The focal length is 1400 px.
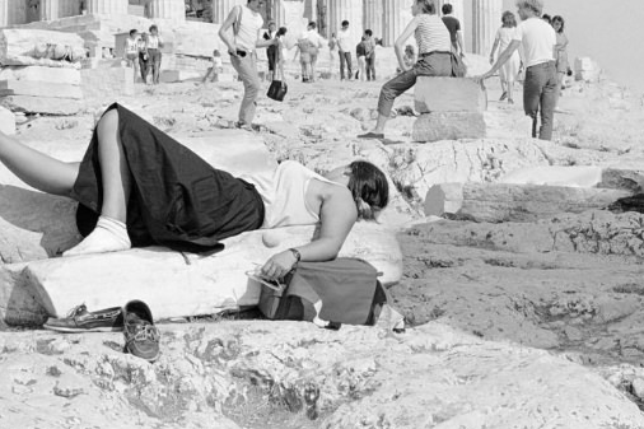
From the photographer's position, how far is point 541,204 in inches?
425

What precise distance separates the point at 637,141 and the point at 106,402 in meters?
14.3

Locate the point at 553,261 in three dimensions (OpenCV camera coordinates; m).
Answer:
(1.42, 0.29, 8.58)

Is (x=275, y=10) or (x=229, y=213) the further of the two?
(x=275, y=10)

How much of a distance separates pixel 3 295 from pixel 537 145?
8112mm

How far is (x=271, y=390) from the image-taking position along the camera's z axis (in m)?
5.31

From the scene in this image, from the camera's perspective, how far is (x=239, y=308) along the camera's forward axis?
6234mm

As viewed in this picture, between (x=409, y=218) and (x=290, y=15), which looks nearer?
(x=409, y=218)

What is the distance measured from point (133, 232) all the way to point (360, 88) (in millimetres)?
17577

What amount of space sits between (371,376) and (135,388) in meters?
0.86

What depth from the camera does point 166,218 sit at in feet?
20.8

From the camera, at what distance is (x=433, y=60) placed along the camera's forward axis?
1466 centimetres

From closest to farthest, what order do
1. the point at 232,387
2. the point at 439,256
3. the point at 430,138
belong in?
1. the point at 232,387
2. the point at 439,256
3. the point at 430,138

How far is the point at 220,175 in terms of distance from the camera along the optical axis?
6577mm

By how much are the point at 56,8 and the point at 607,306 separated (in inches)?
1093

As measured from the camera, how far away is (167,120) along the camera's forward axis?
17.1m

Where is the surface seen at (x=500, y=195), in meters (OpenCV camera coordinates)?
(1.40, -0.15, 10.90)

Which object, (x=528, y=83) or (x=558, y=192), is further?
(x=528, y=83)

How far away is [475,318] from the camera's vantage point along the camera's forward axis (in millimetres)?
6842

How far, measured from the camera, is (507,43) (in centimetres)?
1868

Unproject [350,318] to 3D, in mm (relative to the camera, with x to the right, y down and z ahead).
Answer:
(126, 451, 6128)

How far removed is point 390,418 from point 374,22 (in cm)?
3462

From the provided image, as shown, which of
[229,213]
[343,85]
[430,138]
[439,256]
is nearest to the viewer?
[229,213]
